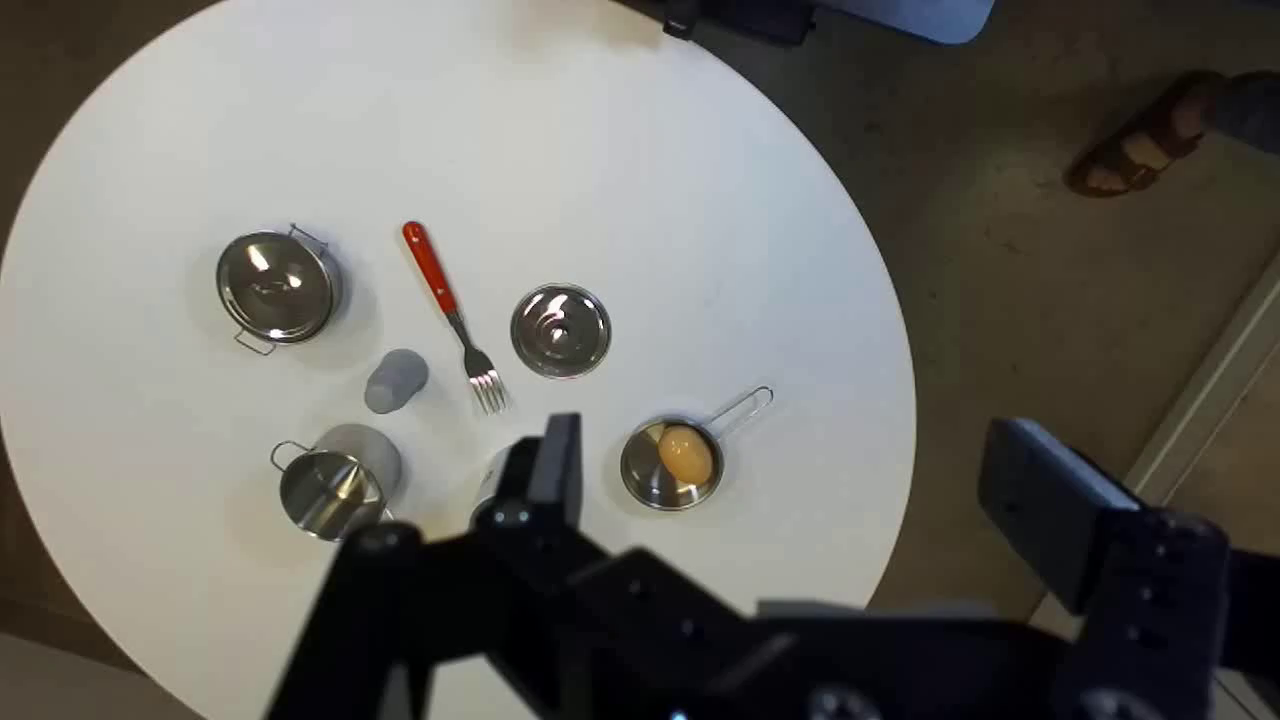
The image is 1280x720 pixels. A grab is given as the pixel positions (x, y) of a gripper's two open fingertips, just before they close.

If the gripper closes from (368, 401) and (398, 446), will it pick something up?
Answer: No

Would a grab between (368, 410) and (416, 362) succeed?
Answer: Yes

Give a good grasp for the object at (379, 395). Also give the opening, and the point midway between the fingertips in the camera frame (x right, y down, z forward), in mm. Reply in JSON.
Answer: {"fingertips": [[375, 363], [408, 409]], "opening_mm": 49, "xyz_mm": [-219, 21, 642]}

